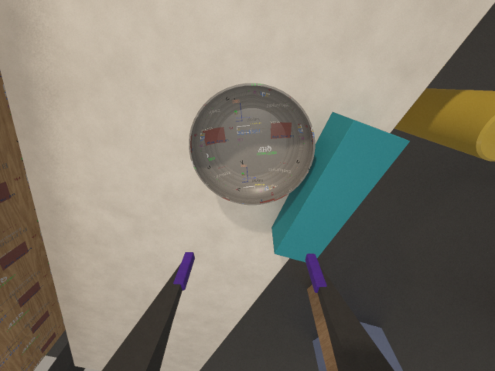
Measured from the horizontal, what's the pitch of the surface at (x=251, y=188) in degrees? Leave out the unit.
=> 44
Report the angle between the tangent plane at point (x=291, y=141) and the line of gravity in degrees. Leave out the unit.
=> 57
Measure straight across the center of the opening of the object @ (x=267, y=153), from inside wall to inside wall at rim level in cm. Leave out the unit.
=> 17
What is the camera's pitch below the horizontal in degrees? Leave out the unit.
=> 60
